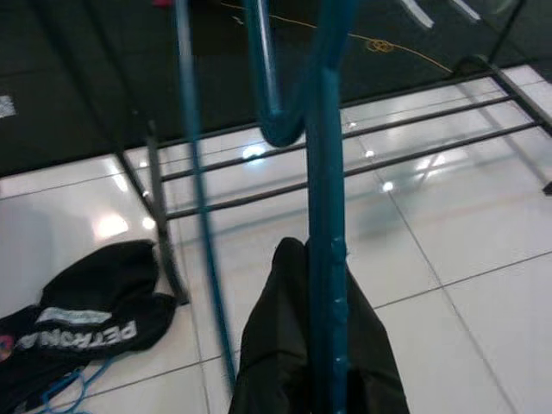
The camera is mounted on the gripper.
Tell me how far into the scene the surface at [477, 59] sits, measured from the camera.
~99.5cm.
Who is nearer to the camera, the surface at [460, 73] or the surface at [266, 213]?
The surface at [266, 213].
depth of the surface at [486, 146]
~97.8cm.
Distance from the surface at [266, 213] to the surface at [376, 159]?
~34.4cm.
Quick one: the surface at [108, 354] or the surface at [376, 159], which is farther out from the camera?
The surface at [376, 159].
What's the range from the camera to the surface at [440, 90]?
~109.8cm.
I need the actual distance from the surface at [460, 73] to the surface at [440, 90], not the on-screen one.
~7.6cm.
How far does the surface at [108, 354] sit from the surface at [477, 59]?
~118.5cm.
